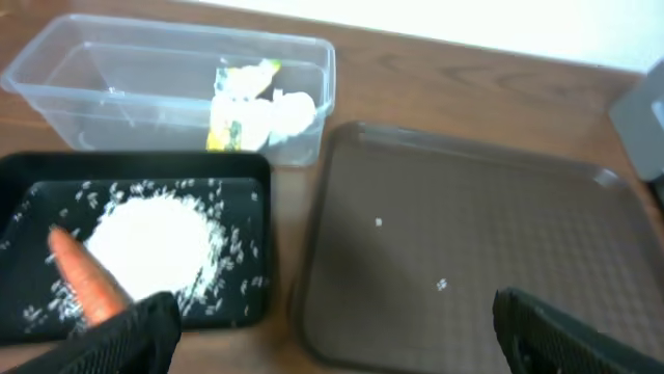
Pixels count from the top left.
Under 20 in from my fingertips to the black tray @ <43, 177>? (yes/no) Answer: yes
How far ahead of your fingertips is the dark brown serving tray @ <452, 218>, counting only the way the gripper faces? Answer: 27 cm
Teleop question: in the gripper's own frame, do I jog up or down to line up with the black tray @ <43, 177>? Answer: down
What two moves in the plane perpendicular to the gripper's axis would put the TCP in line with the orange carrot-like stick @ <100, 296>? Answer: left 19 cm and down 13 cm
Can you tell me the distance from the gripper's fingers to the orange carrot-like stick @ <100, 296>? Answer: 27 cm
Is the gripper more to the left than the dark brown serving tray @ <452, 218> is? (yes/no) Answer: yes
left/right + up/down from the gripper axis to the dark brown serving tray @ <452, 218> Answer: right 14 cm and down 13 cm
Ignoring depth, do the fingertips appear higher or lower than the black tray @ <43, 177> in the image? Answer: lower
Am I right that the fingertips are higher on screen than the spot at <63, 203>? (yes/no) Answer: no
